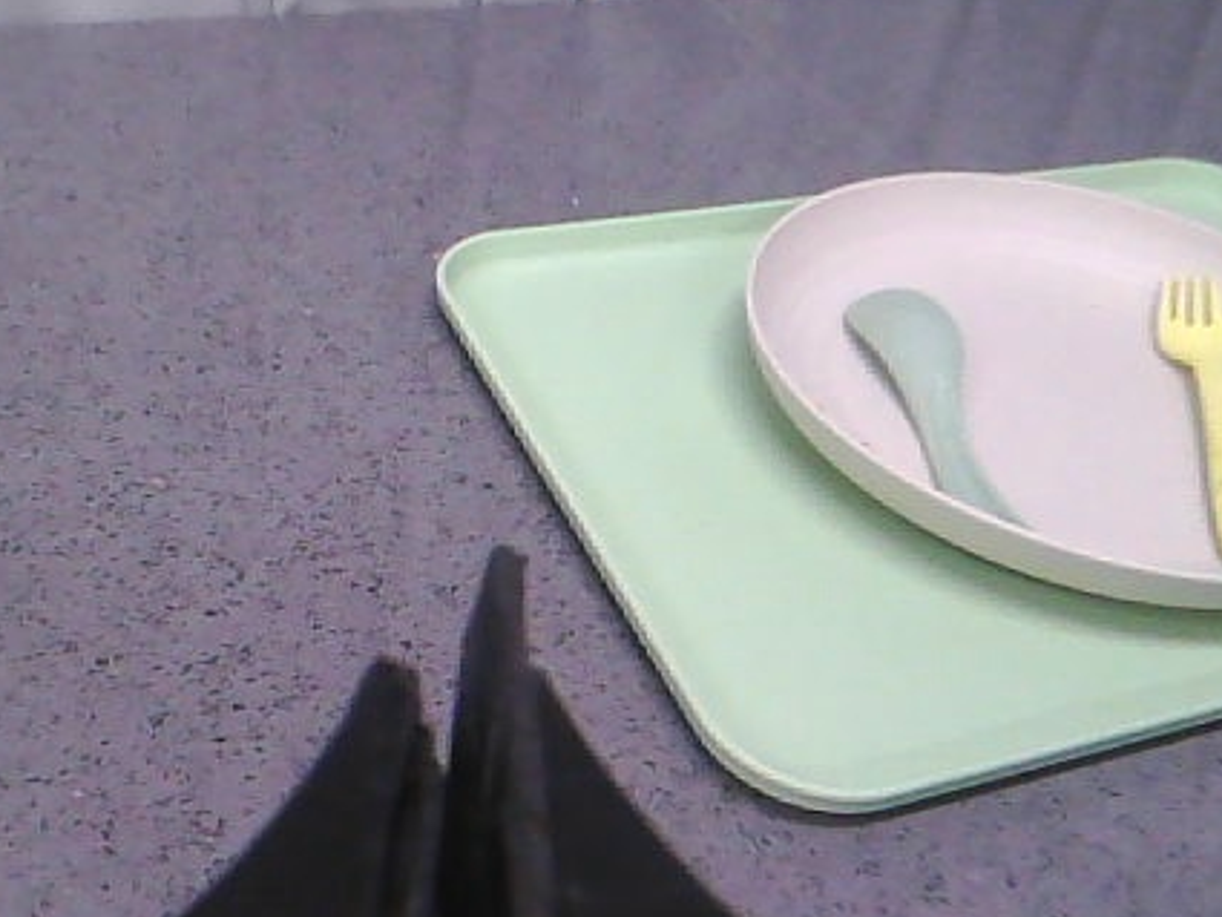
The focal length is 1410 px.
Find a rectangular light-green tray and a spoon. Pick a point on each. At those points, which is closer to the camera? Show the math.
Rectangular light-green tray: pixel (855, 662), depth: about 38.2 cm
Spoon: pixel (912, 337), depth: about 47.9 cm
Compare the depths: 38.2 < 47.9
Answer: rectangular light-green tray
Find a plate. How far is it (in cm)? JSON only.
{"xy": [1048, 268], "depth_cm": 54.7}
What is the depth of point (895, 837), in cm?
34.0
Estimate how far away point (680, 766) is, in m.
0.352
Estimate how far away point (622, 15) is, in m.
0.749
